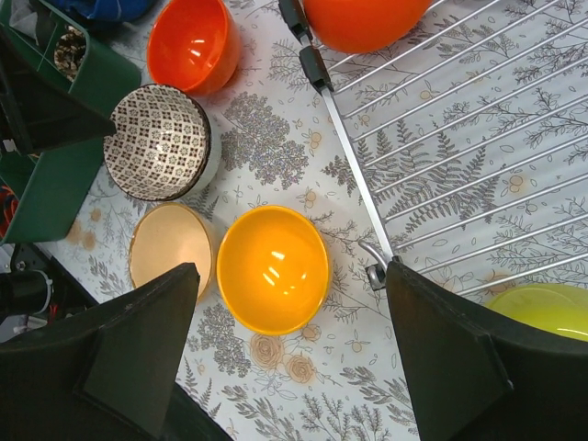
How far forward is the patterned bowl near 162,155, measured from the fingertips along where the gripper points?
Around 23.4cm forward.
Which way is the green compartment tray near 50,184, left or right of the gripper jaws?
For the green compartment tray near 50,184, it's left.
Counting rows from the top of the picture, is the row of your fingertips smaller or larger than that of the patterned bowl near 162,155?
The row number is larger for the fingertips.
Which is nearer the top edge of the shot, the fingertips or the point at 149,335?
The fingertips are closer to the top edge than the point at 149,335.
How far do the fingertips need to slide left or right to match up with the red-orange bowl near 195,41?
Estimate: 11.3cm left.
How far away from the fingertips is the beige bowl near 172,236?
The gap is 27.1cm.
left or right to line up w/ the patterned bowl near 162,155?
Left for the patterned bowl near 162,155.
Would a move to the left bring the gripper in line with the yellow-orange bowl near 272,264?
yes
